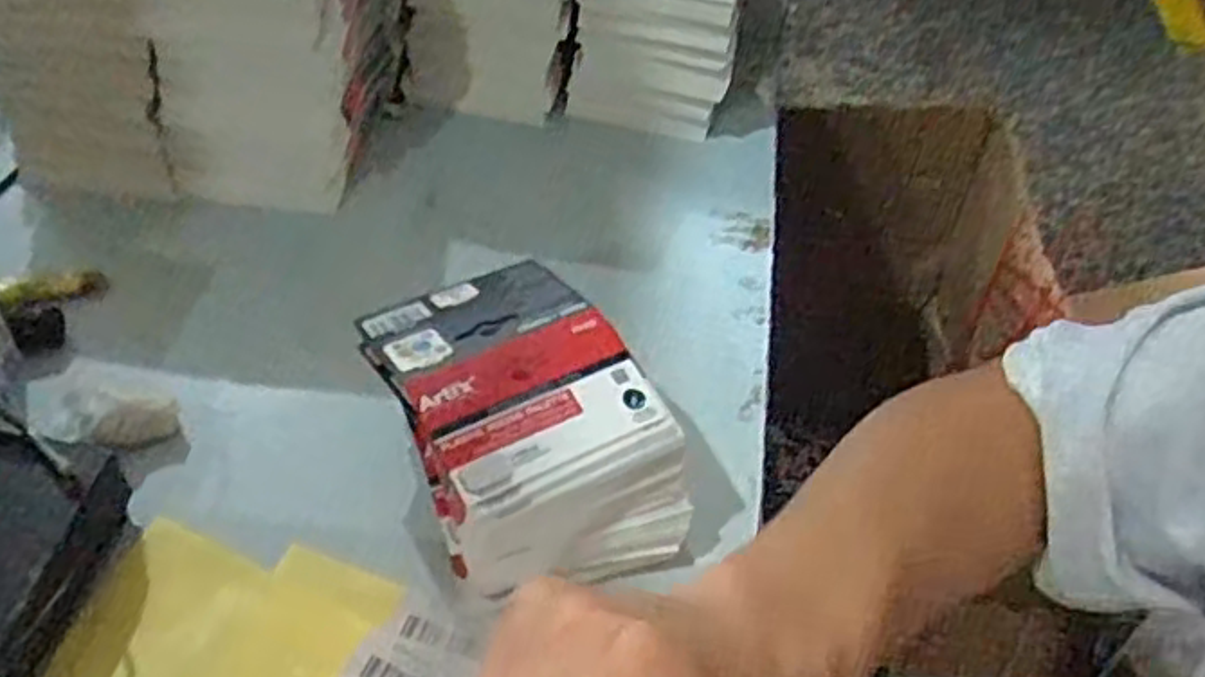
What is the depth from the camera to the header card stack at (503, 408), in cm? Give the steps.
Edge pixels: (476, 276), (601, 581)
True span across the view: about 15.8 cm
Span in the image = sqrt((601 - 476)^2 + (581 - 276)^2) = 330 px
Focal length: about 1020 px
Depth = focal length * true span / span in the image = 1020 * 15.8 / 330 = 48.8 cm
